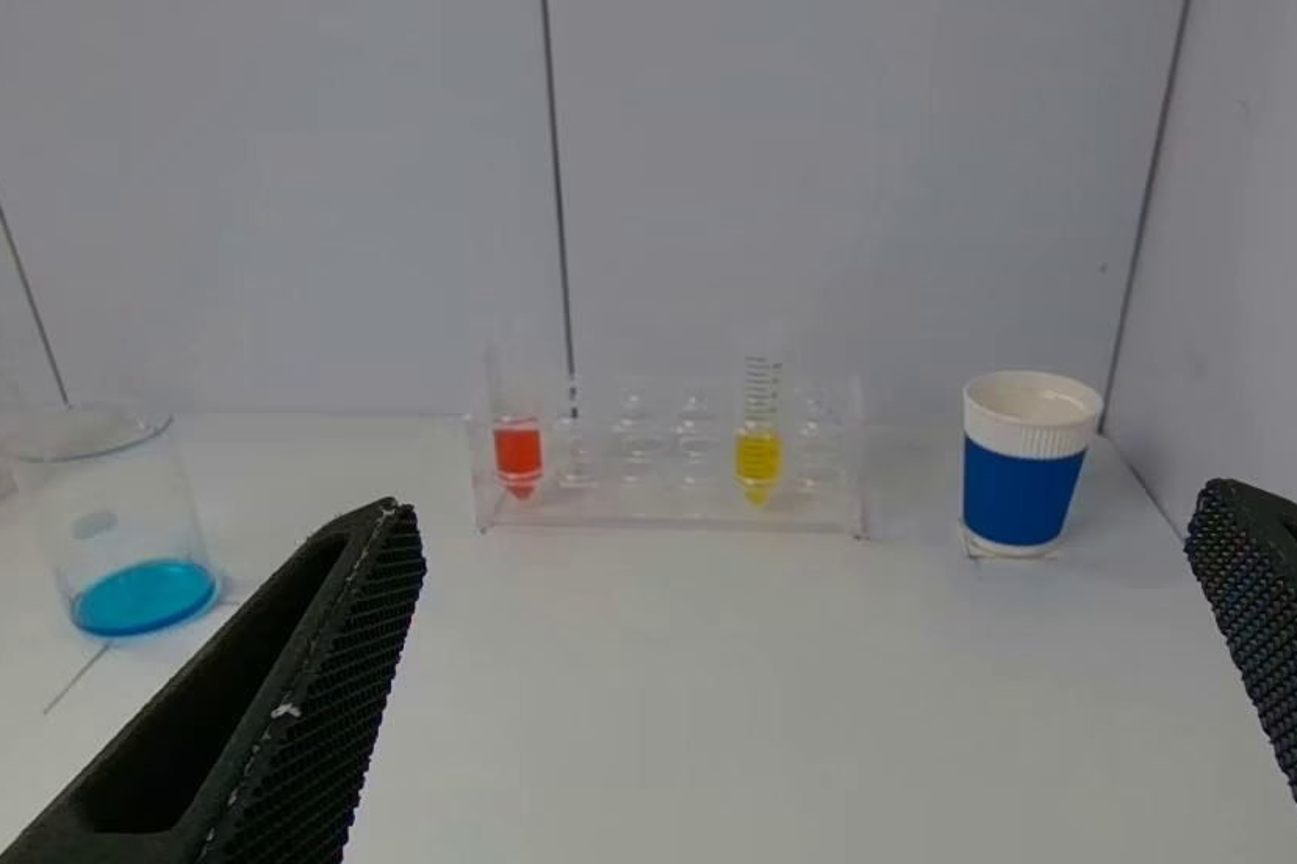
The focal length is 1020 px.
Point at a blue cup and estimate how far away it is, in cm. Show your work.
Position in the image: (1028, 407)
Endpoints: (1031, 556), (1033, 372)
Apparent size = sqrt((1033 - 1031)^2 + (556 - 372)^2) = 184 px
True size ≈ 10.9 cm
Depth = focal length * true size / apparent size = 1020 * 10.9 / 184 = 60.4 cm
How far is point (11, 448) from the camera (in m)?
0.506
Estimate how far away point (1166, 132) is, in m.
0.650
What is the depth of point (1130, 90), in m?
0.643
